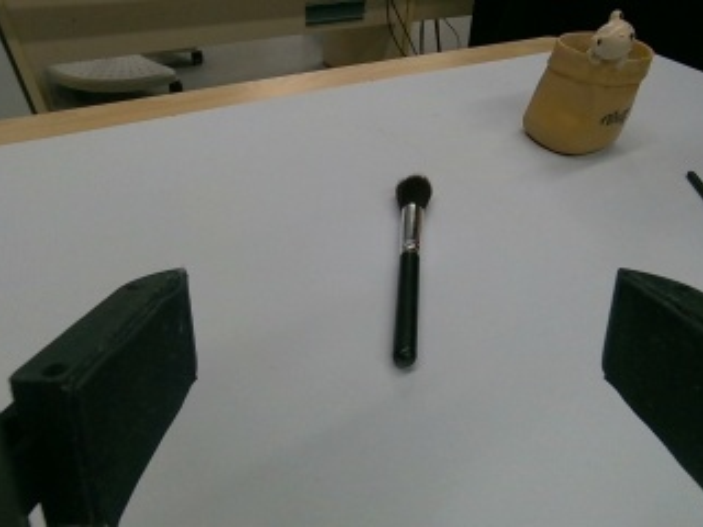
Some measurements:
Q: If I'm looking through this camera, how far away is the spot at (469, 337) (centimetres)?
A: 24.3 cm
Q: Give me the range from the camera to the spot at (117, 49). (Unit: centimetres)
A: 128.1 cm
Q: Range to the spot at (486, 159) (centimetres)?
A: 38.2 cm
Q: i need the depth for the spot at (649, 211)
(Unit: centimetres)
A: 34.0 cm
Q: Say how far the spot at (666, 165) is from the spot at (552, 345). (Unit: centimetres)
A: 25.0 cm
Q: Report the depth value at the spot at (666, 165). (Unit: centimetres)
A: 39.1 cm
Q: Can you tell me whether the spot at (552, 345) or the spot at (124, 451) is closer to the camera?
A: The spot at (124, 451)
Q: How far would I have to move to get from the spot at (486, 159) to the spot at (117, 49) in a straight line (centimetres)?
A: 127.2 cm
